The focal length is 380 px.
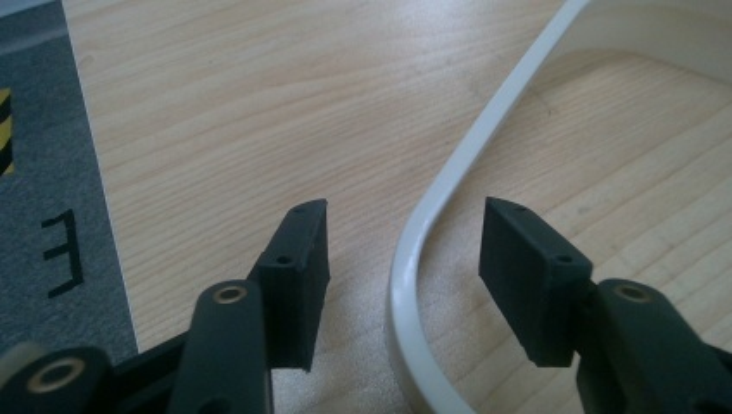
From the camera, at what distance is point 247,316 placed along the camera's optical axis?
0.062 m

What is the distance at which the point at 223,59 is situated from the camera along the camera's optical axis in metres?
0.175

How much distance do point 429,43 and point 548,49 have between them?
6.3 centimetres

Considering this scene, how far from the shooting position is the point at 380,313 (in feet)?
0.381

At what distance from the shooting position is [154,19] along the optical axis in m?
0.192

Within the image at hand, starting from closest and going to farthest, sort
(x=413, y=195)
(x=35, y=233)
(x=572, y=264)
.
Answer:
(x=572, y=264) → (x=413, y=195) → (x=35, y=233)

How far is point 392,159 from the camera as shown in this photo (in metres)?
0.144

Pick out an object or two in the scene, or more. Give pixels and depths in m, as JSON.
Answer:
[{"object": "white handle", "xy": [410, 285], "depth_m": 0.086}]

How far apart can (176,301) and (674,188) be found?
17.4 centimetres

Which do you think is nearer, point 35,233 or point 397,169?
point 397,169

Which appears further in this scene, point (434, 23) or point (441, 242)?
point (434, 23)

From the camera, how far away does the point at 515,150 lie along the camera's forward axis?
14.2 centimetres

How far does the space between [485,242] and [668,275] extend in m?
0.069

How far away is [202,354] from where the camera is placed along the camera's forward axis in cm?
5.4

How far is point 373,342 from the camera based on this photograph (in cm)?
11.2

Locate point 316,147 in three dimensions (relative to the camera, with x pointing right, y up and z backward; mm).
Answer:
(-20, 24, -148)

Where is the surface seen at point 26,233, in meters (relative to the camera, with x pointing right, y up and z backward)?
(-0.759, -0.059, -0.830)

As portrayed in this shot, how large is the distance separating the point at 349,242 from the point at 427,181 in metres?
0.037
